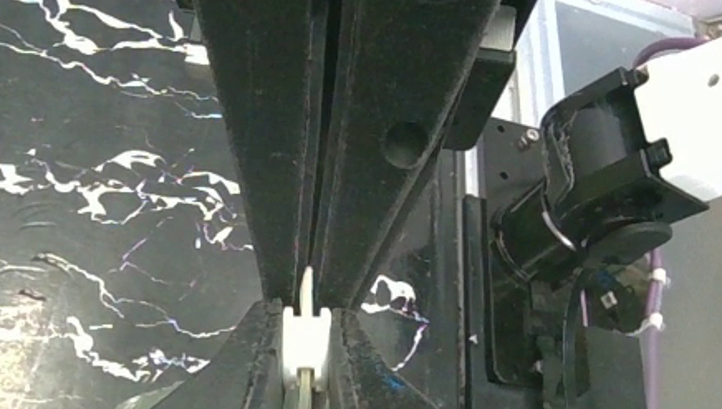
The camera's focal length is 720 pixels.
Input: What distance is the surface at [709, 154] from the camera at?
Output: 348 mm
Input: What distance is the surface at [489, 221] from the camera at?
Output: 492 mm
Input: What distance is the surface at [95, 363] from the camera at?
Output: 364 mm
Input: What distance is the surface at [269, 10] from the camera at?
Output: 113 mm
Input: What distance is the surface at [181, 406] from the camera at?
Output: 88 mm
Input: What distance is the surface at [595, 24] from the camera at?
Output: 648 mm
